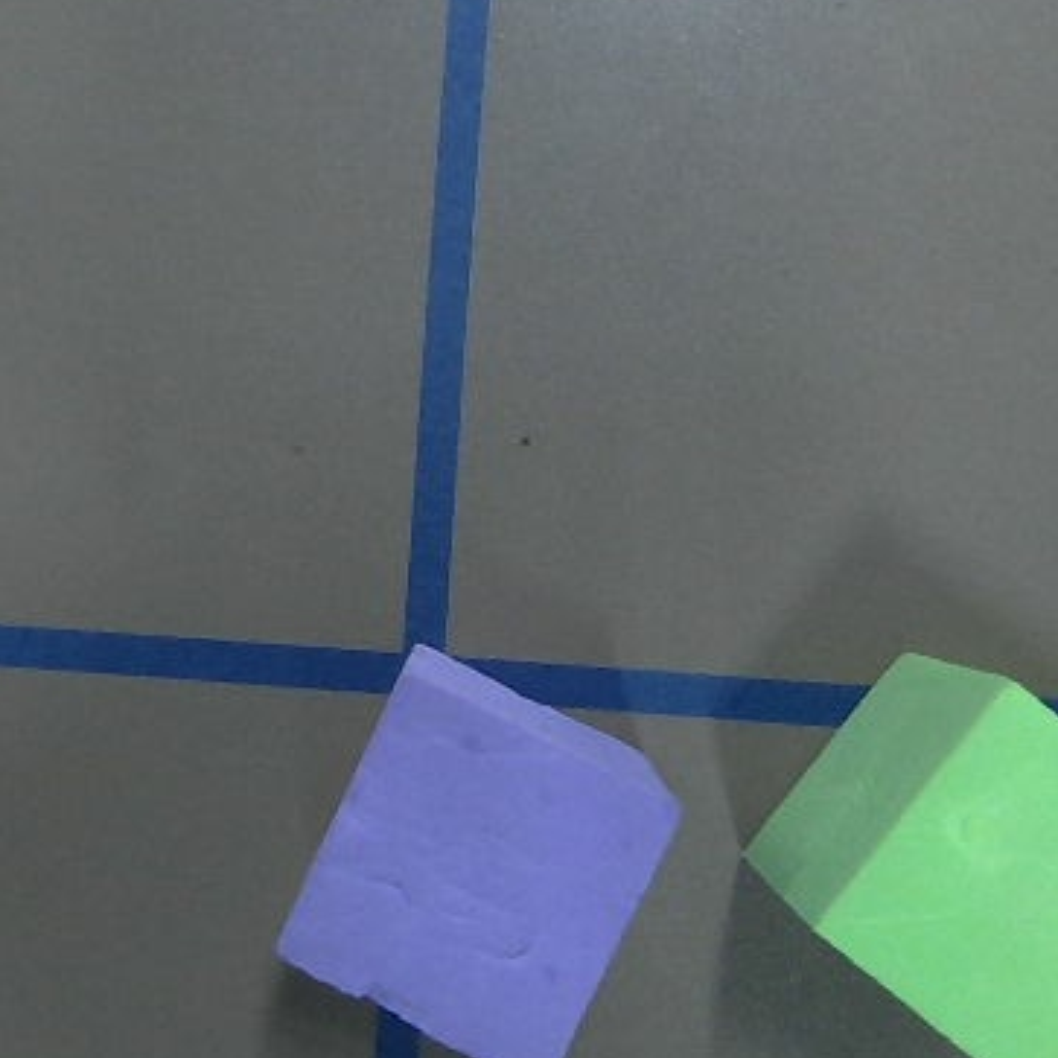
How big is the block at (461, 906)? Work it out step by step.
True size ~ 6.6 cm
Opposite edges: (406, 1020), (558, 711)
Size in pixels = sqrt((558 - 406)**2 + (1020 - 711)**2) = 344 px
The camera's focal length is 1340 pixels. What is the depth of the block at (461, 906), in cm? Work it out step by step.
Depth = focal length * true size / size in pixels = 1340 * 6.6 / 344 = 25.7 cm
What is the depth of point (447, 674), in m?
0.268
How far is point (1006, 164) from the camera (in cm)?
31.8
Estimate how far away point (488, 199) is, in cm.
32.6
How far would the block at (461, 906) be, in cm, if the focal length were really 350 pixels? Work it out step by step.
Depth = focal length * true size / size in pixels = 350 * 6.6 / 344 = 6.7 cm
